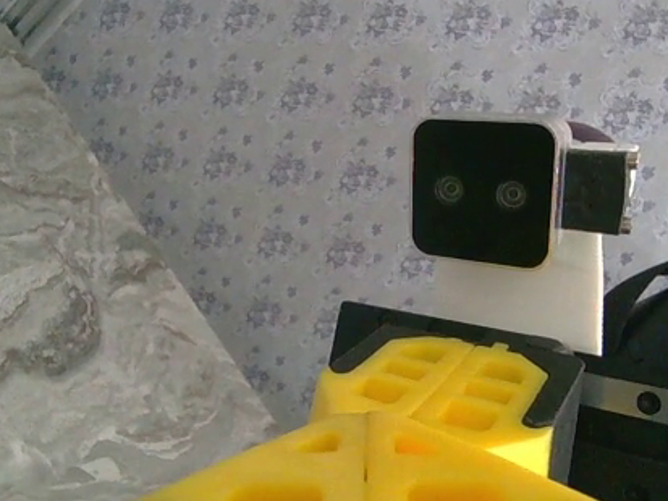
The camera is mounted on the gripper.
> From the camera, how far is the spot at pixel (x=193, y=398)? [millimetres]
641 mm.
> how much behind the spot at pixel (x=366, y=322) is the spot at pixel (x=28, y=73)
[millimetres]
545 mm.
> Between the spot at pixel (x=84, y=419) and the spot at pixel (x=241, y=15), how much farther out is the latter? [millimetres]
194 mm.
